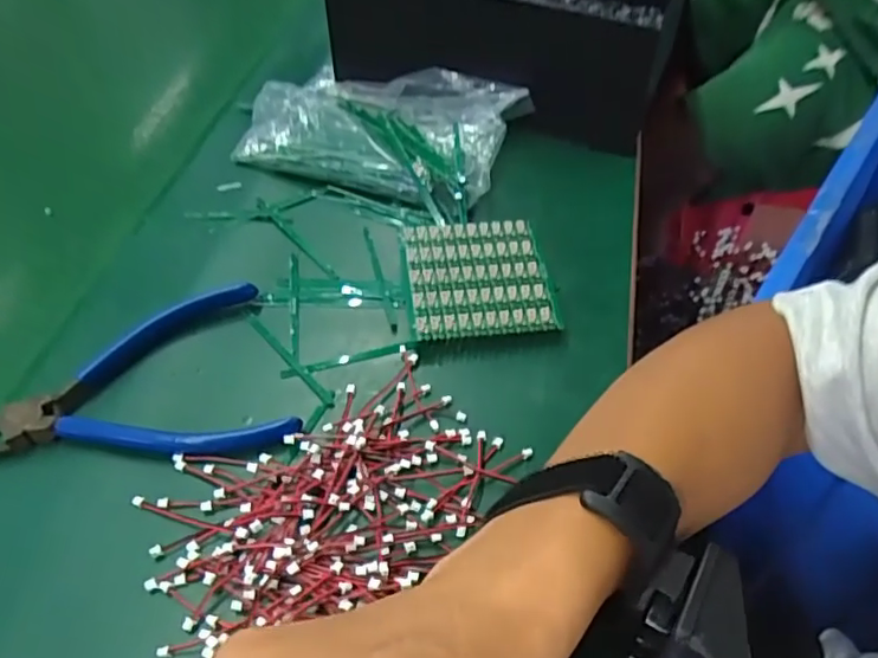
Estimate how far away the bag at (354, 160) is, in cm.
46.1
